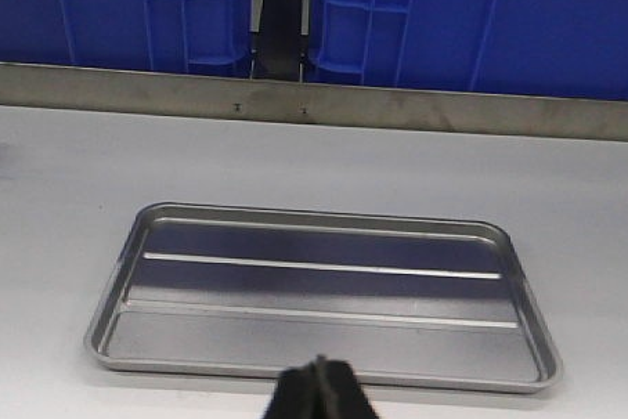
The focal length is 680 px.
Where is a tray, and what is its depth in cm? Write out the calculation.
Pixel: (220, 291)
Opposite edges: (108, 284), (537, 310)
Apparent span = √((537 − 108)² + (310 − 284)²) = 430 px
Physical span ≈ 23.8 cm
Distance from the camera = focal length × physical span / apparent span = 680 × 23.8 / 430 = 37.6 cm
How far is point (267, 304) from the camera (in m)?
0.38
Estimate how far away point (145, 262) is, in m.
0.41
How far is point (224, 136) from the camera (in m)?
0.56
